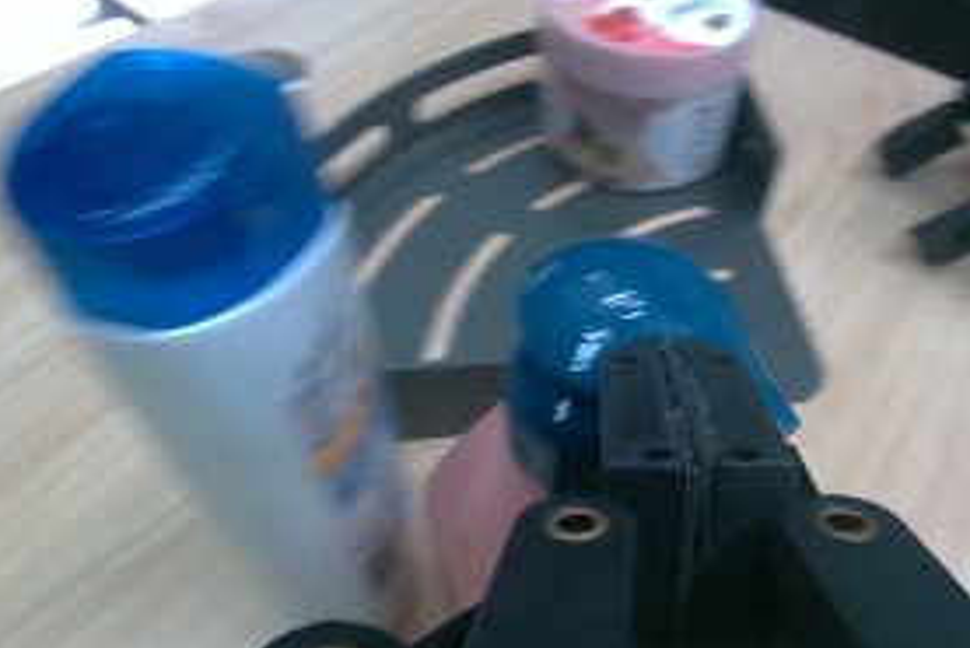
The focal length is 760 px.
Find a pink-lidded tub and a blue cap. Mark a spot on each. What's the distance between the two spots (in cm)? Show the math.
Pink-lidded tub: pixel (649, 64), depth ≈ 30.4 cm
Blue cap: pixel (180, 218), depth ≈ 9.9 cm
Gap in the image plane ≈ 13.0 cm
Depth gap = 30.4 − 9.9 = 20.5 cm
Distance = √(gap in the image plane² + depth gap²) = √(13.0² + 20.5²) = 24.3 cm
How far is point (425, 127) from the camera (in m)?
0.359
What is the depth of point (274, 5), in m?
0.443
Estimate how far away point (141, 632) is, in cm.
22.3
